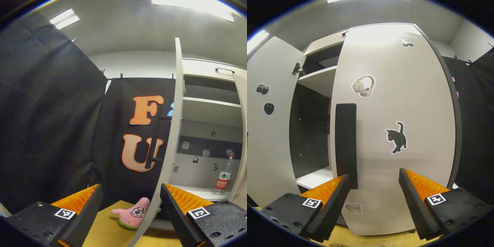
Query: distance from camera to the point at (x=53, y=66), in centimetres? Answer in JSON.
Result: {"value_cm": 55.3}
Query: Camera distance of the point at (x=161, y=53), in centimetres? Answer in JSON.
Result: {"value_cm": 128.4}
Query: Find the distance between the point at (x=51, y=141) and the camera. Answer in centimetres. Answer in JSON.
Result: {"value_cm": 59.5}
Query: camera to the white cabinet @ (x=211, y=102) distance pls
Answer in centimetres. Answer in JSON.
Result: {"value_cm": 40.4}
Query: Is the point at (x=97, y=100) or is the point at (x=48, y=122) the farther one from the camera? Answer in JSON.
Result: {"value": "point at (x=97, y=100)"}
